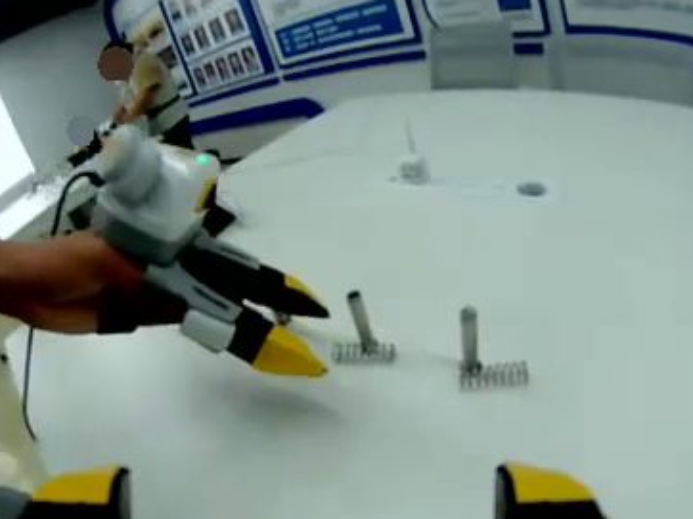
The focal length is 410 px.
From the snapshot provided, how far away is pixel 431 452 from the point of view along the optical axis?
236mm

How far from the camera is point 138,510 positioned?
23.4cm

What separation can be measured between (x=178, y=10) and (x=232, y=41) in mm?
722

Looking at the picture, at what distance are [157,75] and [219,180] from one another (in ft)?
5.719

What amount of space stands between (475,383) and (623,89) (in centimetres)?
91.9

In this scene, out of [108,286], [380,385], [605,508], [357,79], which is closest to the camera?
[605,508]

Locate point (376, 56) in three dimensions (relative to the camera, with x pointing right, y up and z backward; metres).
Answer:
(0.203, 1.267, -2.284)

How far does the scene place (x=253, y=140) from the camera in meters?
3.448

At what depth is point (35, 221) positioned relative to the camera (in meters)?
1.504

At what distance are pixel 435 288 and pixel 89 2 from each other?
5189 mm

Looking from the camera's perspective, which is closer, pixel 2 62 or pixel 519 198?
pixel 519 198

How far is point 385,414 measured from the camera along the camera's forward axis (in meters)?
0.272

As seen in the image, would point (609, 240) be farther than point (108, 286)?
Yes

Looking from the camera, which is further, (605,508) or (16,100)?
(16,100)

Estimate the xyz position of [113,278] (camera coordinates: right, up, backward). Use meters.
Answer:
(-0.144, -0.010, -0.221)

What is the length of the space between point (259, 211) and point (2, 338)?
2962 millimetres

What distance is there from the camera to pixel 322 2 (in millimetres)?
2202

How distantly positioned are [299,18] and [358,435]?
108.63 inches

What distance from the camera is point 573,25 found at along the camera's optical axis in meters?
1.500

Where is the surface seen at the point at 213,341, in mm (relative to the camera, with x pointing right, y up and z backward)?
(-79, -49, -227)

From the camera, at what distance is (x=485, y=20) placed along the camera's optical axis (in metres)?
1.759

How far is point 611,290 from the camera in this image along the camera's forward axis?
306 millimetres

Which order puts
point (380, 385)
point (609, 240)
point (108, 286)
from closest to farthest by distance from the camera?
1. point (108, 286)
2. point (380, 385)
3. point (609, 240)
